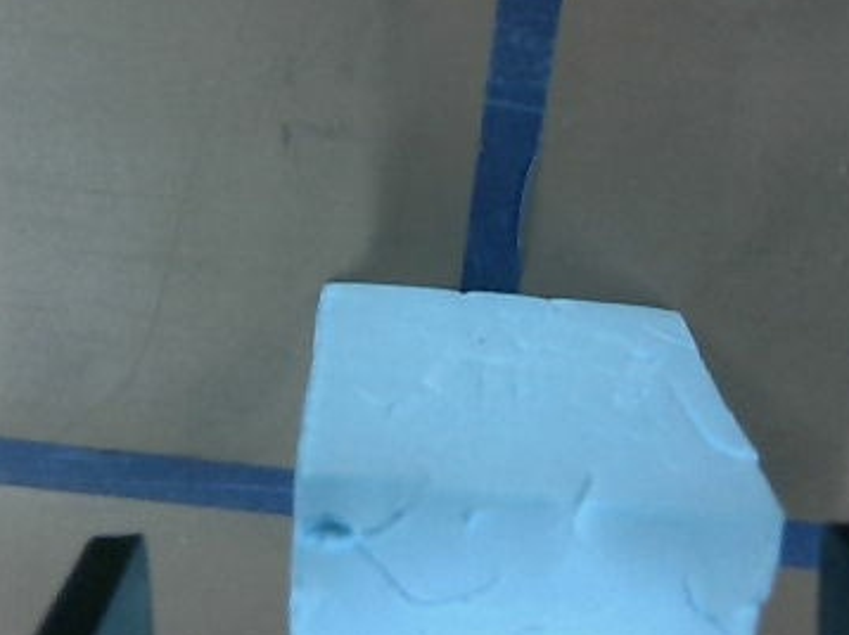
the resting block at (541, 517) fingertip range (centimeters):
3.1
